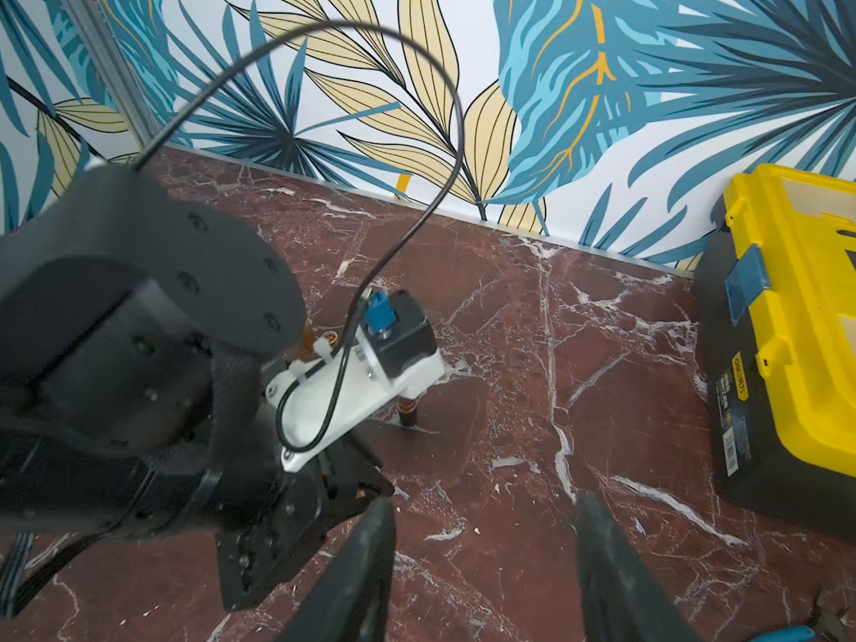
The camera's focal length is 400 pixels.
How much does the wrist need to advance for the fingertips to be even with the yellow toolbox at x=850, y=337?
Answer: Around 209 millimeters to go.
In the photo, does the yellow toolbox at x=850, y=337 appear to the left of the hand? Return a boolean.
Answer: false
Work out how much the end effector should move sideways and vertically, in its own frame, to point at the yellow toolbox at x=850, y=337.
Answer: You'd move 289 millimeters right and 88 millimeters down.
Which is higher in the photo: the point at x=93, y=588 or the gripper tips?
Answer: The gripper tips are higher in the photo.
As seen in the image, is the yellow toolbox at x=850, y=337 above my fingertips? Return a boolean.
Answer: True.
